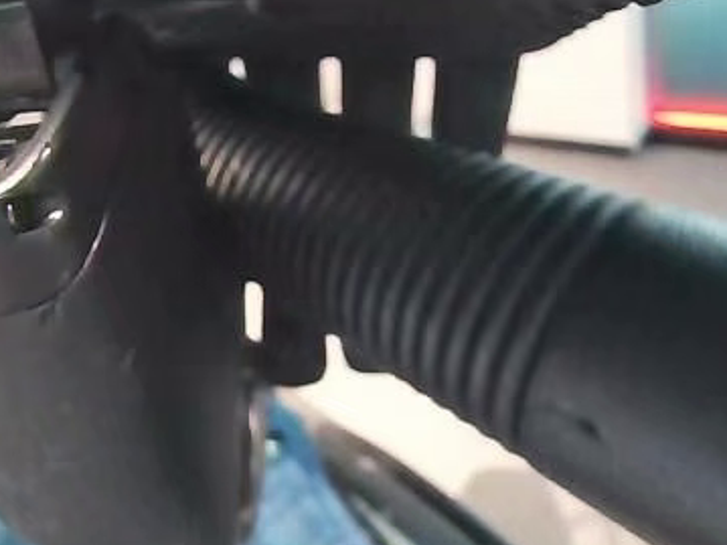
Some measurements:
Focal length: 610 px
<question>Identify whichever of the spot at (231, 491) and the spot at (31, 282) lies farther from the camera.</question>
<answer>The spot at (231, 491) is more distant.</answer>
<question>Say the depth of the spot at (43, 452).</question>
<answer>Its depth is about 7.3 cm.</answer>
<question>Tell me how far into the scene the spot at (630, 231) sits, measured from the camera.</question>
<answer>Estimated at 6.6 cm.</answer>
